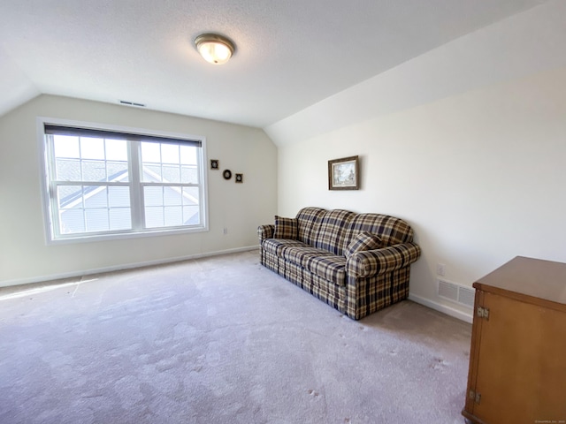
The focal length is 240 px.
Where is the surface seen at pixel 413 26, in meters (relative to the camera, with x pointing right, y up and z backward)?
(0.95, 1.35, -1.71)

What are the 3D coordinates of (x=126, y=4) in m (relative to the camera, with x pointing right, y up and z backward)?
(-1.01, 1.34, -1.52)

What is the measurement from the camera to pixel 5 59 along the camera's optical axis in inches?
81.7

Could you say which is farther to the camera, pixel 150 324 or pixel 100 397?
pixel 150 324

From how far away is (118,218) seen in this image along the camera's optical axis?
3.56 meters

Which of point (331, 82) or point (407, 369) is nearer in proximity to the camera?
point (407, 369)

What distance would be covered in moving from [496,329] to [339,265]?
1318 millimetres

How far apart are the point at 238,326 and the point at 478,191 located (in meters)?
2.47

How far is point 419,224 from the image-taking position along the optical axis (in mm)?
2570

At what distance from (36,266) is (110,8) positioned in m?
3.29

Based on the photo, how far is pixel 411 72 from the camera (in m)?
2.27

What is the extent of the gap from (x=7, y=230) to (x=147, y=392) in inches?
122

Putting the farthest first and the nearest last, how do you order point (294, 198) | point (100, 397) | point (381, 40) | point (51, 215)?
1. point (294, 198)
2. point (51, 215)
3. point (381, 40)
4. point (100, 397)

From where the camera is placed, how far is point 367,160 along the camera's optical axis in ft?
10.1

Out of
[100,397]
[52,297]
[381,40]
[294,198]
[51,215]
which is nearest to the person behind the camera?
[100,397]

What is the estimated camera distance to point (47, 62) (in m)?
2.21

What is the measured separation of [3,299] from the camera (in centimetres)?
259

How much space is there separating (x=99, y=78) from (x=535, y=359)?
4.00 m

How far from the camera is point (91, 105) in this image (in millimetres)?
3223

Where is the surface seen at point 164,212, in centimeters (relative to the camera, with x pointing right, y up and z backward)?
(-197, -1, -390)

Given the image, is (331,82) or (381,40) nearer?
(381,40)

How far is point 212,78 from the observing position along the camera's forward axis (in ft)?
8.30

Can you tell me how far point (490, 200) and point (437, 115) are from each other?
3.18ft
